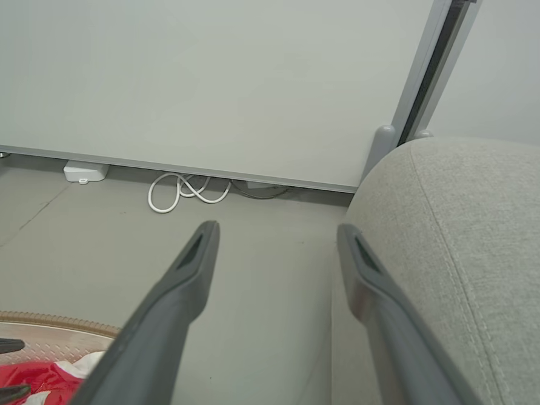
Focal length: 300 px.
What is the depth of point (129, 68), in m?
0.57
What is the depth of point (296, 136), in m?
0.64
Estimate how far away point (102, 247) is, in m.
0.60
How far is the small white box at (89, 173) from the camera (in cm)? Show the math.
Real span ~ 10.0 cm
Edges: (63, 170), (105, 175)
Apparent span = sqrt((105 - 63)**2 + (175 - 170)**2) = 42 px
Distance = focal length * real span / apparent span = 300 * 10.0 / 42 = 71.4 cm
